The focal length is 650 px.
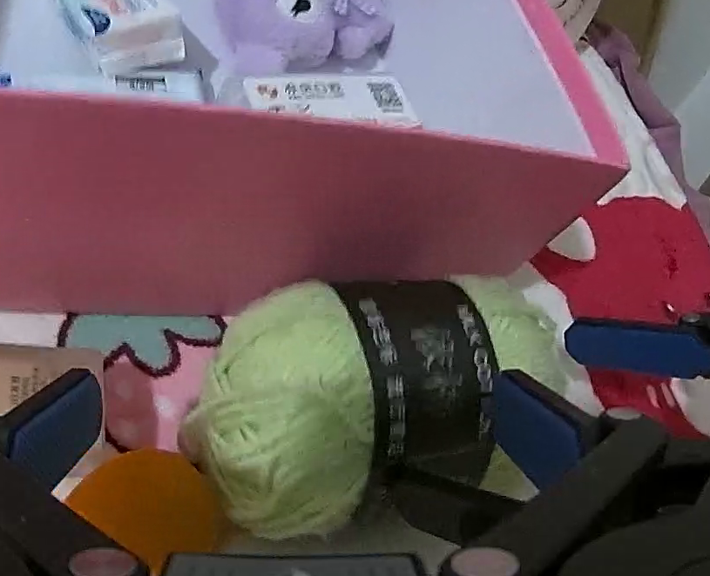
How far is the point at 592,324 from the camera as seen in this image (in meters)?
0.226

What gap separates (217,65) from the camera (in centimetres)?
29.0

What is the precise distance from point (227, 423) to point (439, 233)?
0.296 feet

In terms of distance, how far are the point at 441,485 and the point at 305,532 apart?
0.138ft

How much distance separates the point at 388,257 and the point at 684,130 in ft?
2.782

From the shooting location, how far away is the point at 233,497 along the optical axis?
0.174m

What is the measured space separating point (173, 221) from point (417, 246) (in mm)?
83

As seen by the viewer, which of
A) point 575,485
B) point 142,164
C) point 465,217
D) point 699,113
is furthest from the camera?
point 699,113

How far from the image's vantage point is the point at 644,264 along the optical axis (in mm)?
348

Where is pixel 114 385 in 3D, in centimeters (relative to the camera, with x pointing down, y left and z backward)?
(3.4, 8.0, -20.6)

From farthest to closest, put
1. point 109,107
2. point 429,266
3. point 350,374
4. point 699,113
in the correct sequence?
point 699,113 → point 429,266 → point 350,374 → point 109,107

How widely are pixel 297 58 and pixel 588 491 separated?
258mm

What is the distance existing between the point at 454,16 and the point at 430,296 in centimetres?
16.3

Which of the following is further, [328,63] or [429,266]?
[328,63]

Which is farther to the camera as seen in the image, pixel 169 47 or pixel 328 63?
pixel 328 63

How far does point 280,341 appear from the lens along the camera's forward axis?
0.570 ft

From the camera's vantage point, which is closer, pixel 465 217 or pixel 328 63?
pixel 465 217

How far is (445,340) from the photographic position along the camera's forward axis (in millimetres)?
184

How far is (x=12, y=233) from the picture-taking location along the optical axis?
0.159 meters

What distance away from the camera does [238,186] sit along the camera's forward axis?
0.162m

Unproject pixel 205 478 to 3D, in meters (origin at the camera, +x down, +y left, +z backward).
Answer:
(0.055, 0.042, -0.179)

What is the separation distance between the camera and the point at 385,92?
28.3 centimetres

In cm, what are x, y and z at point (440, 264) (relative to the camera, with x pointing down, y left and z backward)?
(-0.8, -3.1, -23.2)
